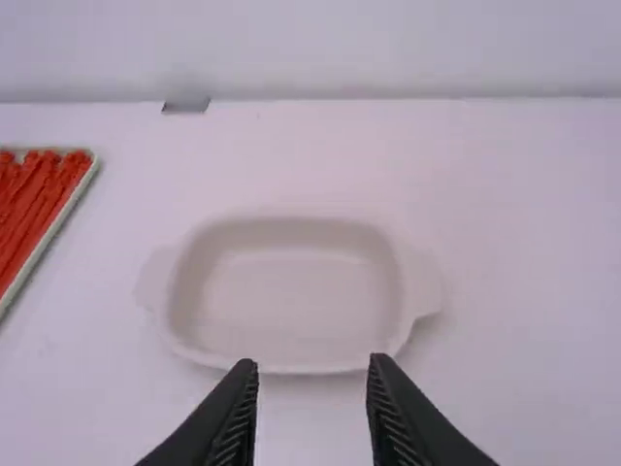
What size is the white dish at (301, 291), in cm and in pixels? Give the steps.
Actual size ≈ 21.4 cm
Opposite edges: (166, 291), (439, 291)
Size in pixels = 439 − 166 = 273 px
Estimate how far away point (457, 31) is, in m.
0.465
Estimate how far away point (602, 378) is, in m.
0.276
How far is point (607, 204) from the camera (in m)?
0.382
